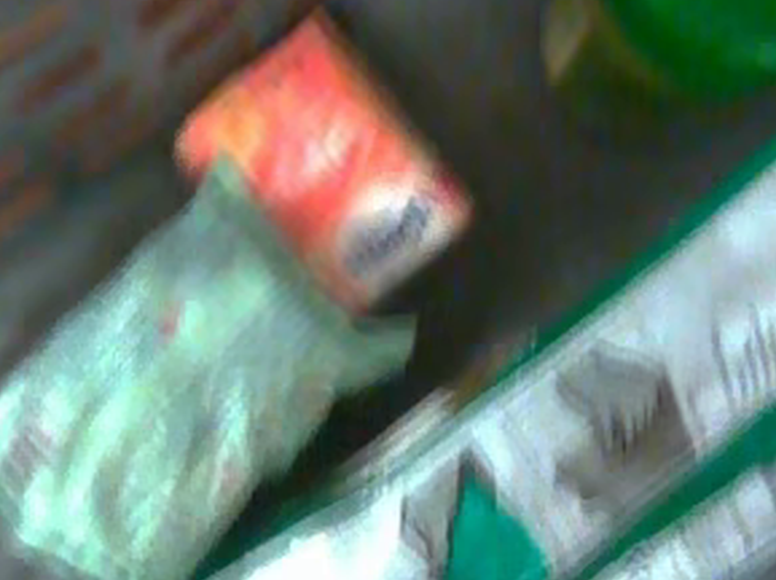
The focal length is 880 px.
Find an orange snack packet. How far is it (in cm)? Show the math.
Location: (353, 189)
Edge pixels: (240, 74), (402, 281)
Apparent size = sqrt((402 - 240)^2 + (281 - 74)^2) = 263 px
True size: about 7.5 cm
Distance from the camera = focal length * true size / apparent size = 880 * 7.5 / 263 = 25.1 cm
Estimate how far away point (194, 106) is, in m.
0.247
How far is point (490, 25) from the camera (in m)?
0.277
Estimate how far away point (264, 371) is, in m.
0.237
